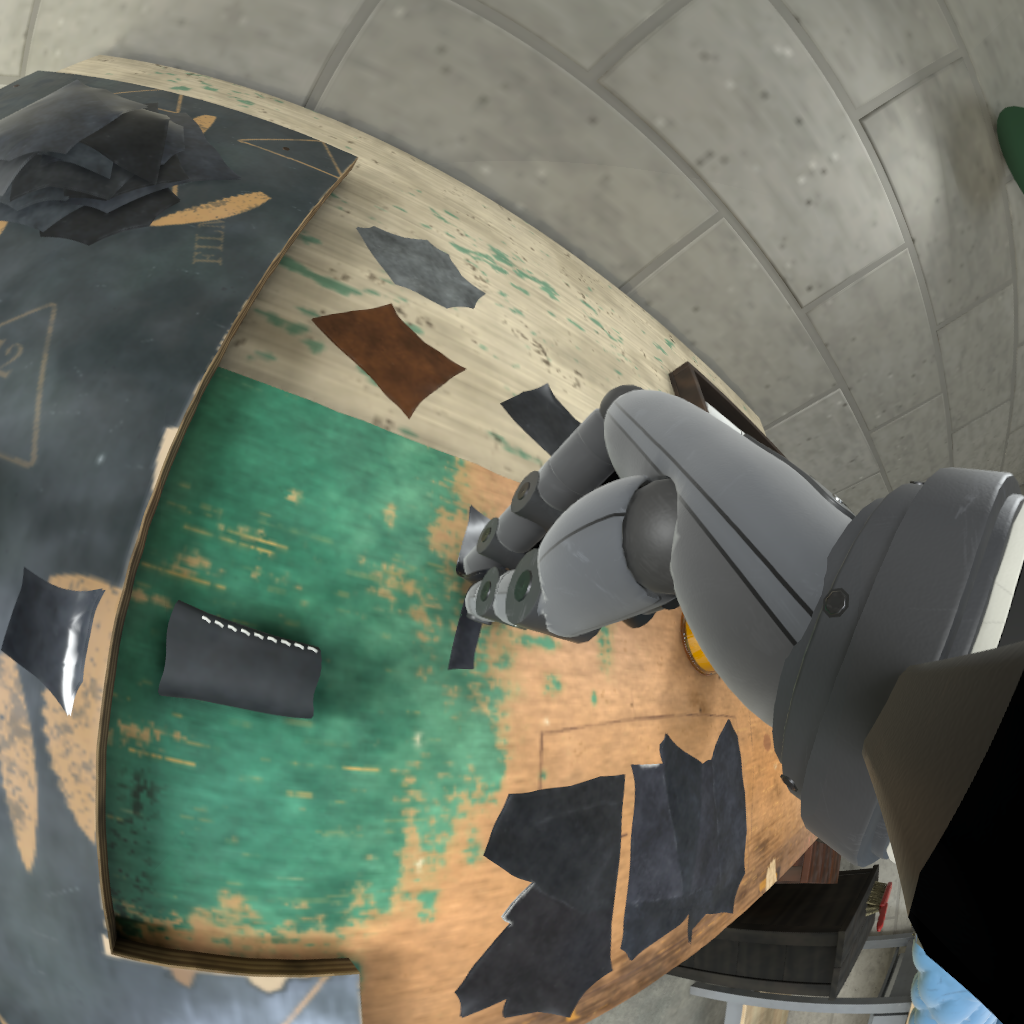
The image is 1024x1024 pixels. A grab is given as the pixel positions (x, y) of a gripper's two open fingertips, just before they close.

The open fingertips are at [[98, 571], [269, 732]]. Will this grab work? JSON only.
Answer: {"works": false, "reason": "slips"}

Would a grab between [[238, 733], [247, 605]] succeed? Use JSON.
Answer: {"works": true}

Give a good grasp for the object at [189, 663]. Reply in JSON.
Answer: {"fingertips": [[231, 742], [253, 597]]}

